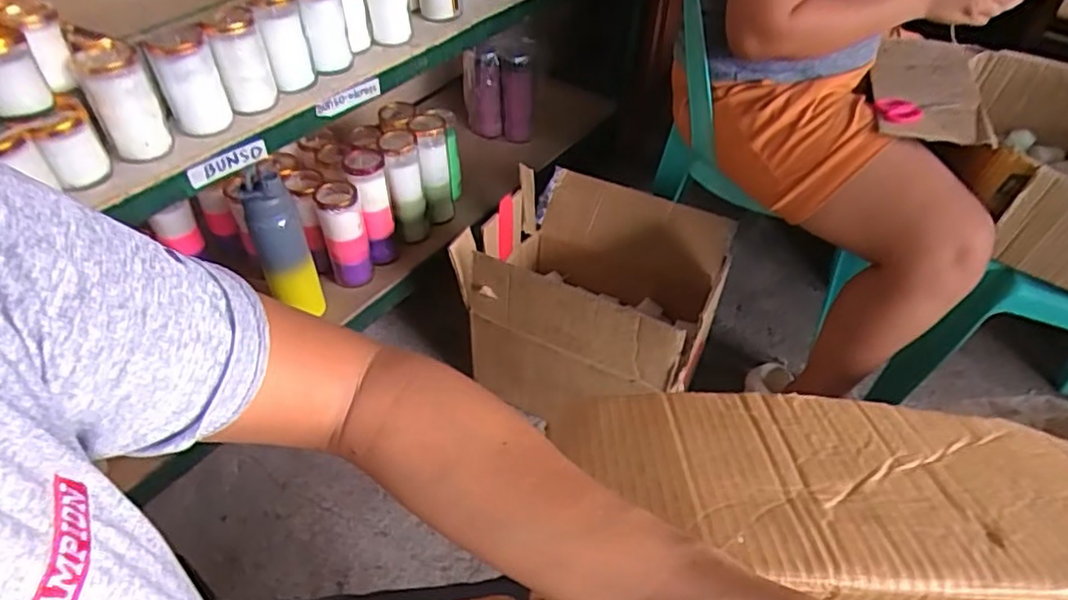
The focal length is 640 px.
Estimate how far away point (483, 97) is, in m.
1.544
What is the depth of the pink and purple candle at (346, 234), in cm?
117.9
